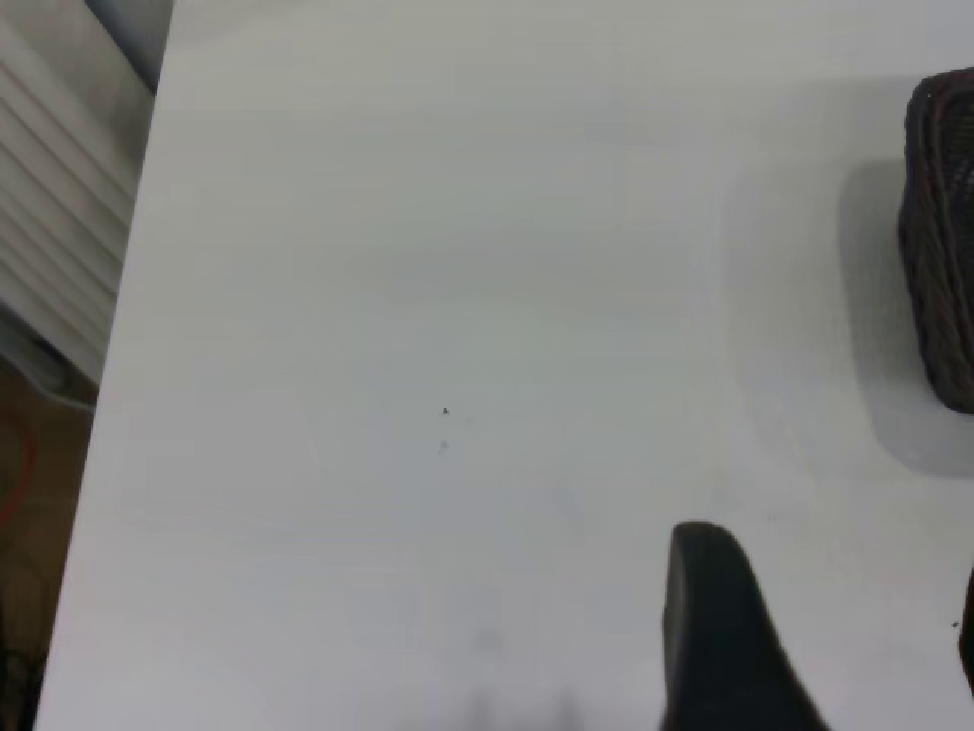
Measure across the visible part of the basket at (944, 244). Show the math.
True size ≈ 17.1 cm
Edge pixels: (935, 75), (935, 393)
Apparent size = 393 - 75 = 318 px
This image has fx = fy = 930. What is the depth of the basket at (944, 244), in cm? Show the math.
Distance from the camera = focal length · true size / apparent size = 930 · 17.1 / 318 = 50.0 cm
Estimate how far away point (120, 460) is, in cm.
55.6
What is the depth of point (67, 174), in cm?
76.8
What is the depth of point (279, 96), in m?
0.639
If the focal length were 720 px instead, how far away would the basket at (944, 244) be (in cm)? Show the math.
Distance from the camera = focal length · true size / apparent size = 720 · 17.1 / 318 = 38.7 cm
